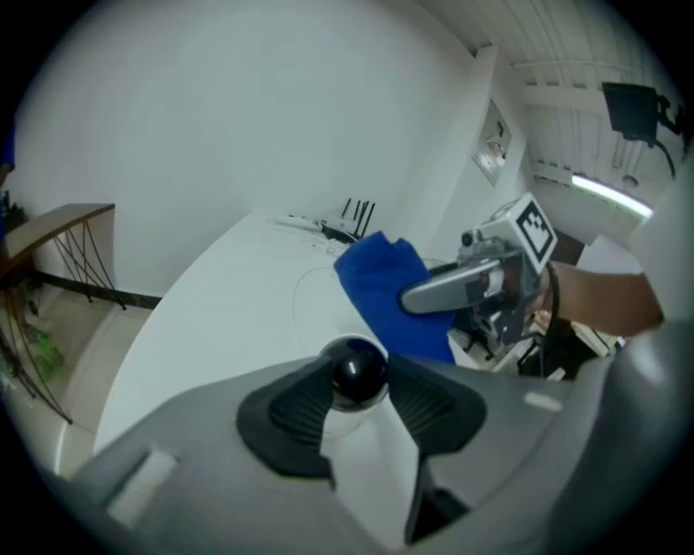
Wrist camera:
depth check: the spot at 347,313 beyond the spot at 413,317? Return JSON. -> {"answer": true}
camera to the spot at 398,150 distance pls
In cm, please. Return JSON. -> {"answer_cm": 84.0}
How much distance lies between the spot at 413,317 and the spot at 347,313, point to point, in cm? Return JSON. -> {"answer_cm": 20.3}
